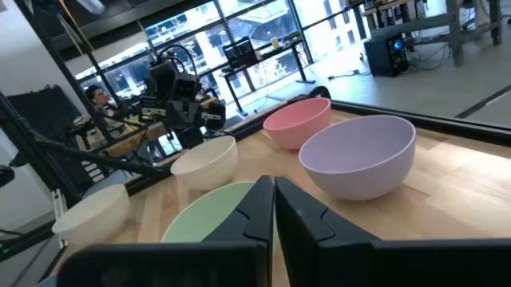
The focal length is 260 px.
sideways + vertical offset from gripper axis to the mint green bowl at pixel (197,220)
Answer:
left by 0.088 metres / down by 0.165 metres
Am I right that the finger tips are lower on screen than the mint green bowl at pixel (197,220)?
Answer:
no
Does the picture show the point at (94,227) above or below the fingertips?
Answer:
below
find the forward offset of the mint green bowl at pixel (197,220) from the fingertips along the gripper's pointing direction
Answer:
0.195 metres
